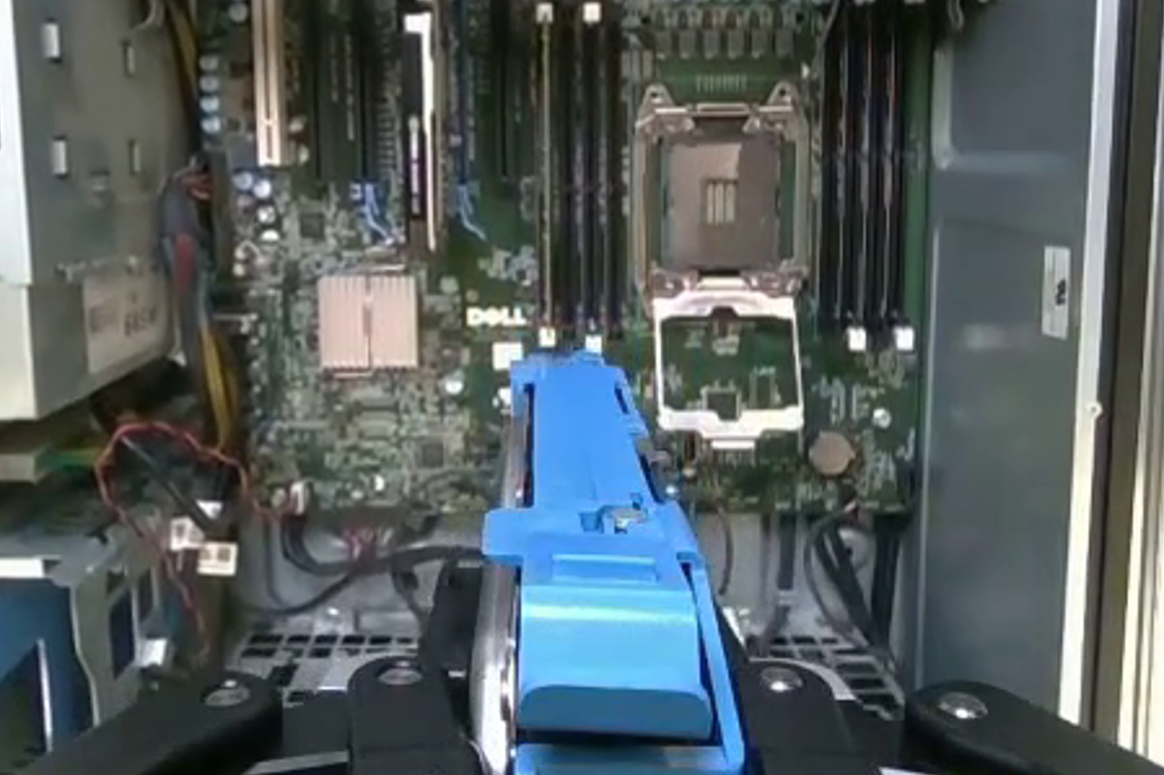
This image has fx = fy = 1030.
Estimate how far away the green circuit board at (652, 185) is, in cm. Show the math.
Physical span ≈ 30.7 cm
Edges: (233, 202), (924, 175)
Apparent span = √((924 - 233)² + (202 - 175)²) = 692 px
Depth = focal length · physical span / apparent span = 1030 · 30.7 / 692 = 45.7 cm
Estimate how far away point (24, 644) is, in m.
0.37
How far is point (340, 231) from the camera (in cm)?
46.5
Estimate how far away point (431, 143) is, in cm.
38.9
